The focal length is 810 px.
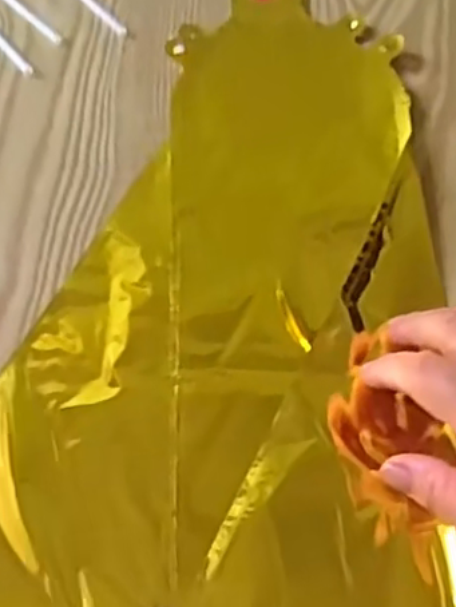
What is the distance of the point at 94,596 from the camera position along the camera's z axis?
310 millimetres

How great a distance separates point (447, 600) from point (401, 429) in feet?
0.289

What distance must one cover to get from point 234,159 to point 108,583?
0.730ft

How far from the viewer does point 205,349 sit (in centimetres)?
37.2

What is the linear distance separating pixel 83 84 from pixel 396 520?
0.283 metres

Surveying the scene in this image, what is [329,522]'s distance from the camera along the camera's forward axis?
0.330 m

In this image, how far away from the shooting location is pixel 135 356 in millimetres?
368

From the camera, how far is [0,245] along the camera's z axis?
395 millimetres

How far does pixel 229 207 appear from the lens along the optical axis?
411 millimetres

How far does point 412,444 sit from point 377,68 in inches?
8.24

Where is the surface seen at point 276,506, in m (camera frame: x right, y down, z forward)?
(0.020, 0.085, 0.333)

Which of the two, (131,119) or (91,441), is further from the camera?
(131,119)

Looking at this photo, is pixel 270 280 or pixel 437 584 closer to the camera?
pixel 437 584

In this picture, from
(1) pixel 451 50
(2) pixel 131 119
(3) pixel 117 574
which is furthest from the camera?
(1) pixel 451 50

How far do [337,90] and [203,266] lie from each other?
0.129m

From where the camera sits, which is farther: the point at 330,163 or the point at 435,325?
the point at 330,163

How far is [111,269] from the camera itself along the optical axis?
390 millimetres

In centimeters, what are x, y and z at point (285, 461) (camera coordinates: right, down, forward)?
(2.5, 6.8, 34.4)

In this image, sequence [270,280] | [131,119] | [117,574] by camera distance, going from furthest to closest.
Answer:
[131,119] > [270,280] > [117,574]

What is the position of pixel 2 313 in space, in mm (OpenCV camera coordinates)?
(-107, 5, 377)

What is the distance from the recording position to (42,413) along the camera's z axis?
0.352 m

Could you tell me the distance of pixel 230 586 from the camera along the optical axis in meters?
0.317

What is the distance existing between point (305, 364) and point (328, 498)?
6.4 cm
